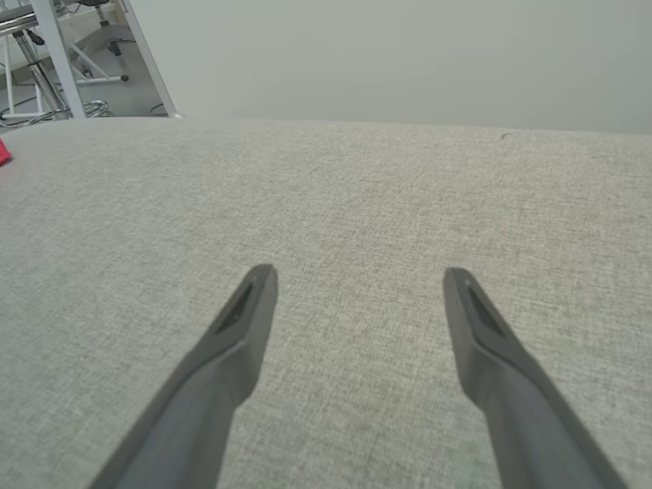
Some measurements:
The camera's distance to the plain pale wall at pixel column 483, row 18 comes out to 43 centimeters.
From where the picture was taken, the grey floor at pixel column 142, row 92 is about 198 centimeters away.
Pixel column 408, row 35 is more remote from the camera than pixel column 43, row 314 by 29 centimeters.
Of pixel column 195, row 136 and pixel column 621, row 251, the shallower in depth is pixel column 621, row 251.
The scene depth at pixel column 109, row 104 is 192 centimeters.
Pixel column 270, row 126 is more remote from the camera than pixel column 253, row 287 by 24 centimeters.
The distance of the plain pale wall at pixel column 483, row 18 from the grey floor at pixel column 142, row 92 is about 192 centimeters.
